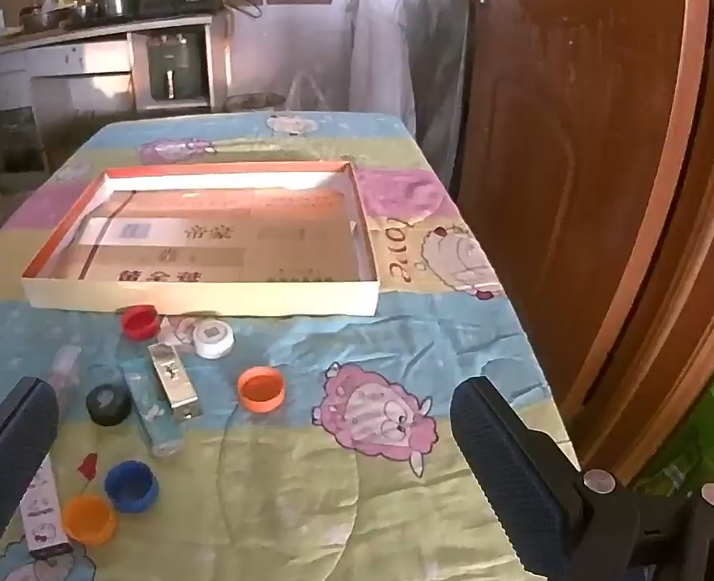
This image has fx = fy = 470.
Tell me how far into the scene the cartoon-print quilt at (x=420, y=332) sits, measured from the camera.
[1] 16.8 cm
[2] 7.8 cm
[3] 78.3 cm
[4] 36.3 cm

[4] 36.3 cm

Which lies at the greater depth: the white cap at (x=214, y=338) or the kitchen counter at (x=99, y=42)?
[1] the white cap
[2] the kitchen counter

[2] the kitchen counter

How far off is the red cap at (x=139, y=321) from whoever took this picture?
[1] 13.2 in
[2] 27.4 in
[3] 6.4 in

[1] 13.2 in

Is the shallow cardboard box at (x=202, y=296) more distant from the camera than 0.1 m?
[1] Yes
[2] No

[1] Yes

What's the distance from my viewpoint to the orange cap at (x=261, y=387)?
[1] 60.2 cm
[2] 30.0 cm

[2] 30.0 cm

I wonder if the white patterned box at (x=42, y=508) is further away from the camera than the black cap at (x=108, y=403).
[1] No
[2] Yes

[1] No

